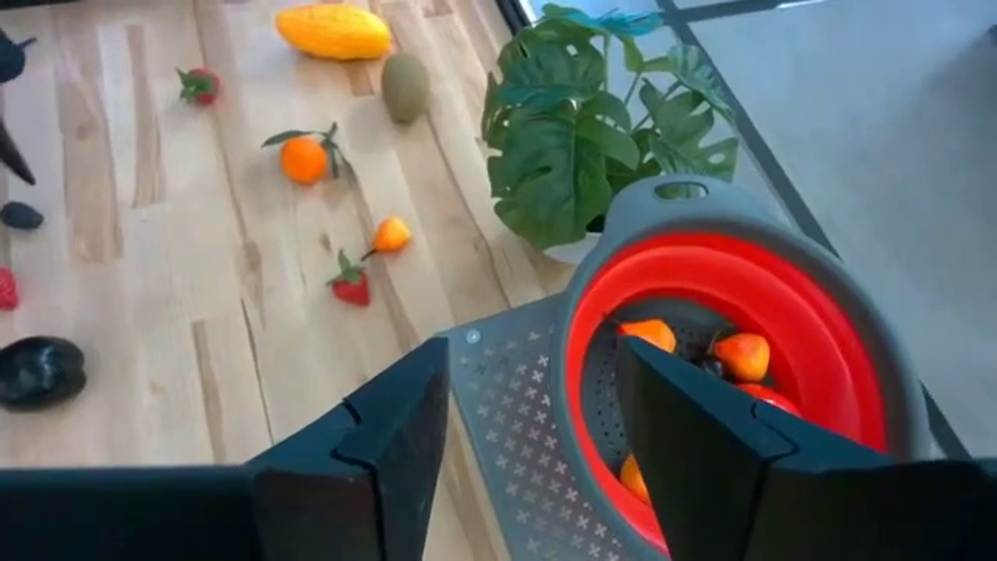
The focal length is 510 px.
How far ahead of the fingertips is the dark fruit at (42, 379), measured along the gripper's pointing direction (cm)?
About 22.5 centimetres
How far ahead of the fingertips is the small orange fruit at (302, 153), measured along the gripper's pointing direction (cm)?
About 39.4 centimetres
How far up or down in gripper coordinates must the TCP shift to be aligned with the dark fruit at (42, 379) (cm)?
Down: 14.5 centimetres
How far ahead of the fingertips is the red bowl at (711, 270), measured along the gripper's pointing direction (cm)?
About 20.3 centimetres
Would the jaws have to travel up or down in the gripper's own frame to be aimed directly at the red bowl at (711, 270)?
Down
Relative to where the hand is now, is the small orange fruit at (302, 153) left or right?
Left
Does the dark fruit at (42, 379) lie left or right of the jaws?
Left
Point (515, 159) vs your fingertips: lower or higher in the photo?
Higher
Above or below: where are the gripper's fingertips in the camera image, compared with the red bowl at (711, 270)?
Below
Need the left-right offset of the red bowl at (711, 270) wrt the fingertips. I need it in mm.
Right: 124 millimetres
